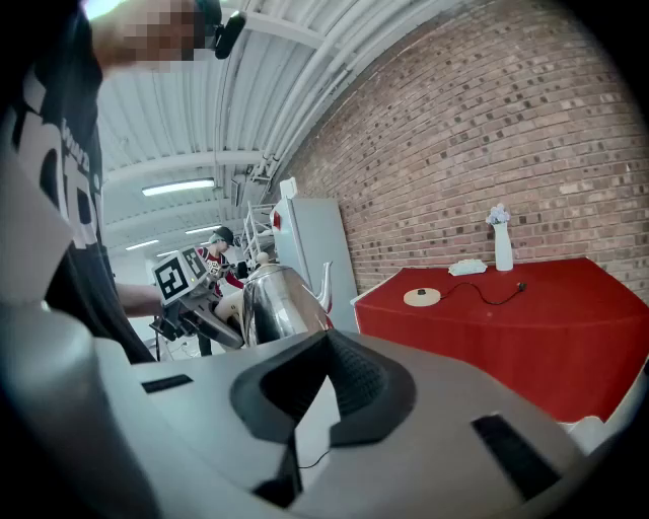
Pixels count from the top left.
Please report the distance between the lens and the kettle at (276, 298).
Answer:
21.2 centimetres
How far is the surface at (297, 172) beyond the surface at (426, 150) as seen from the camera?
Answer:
137.6 centimetres
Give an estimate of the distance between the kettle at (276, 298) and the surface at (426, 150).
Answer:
117.3 centimetres
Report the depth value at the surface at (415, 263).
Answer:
104.4 centimetres
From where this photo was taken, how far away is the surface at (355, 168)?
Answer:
128.1 centimetres
